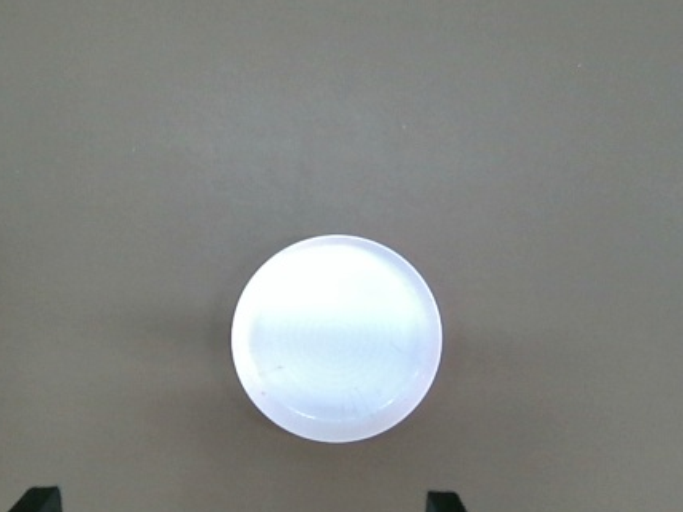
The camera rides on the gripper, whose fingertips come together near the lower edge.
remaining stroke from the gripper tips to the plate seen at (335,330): 388 millimetres
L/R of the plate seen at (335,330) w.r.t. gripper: right
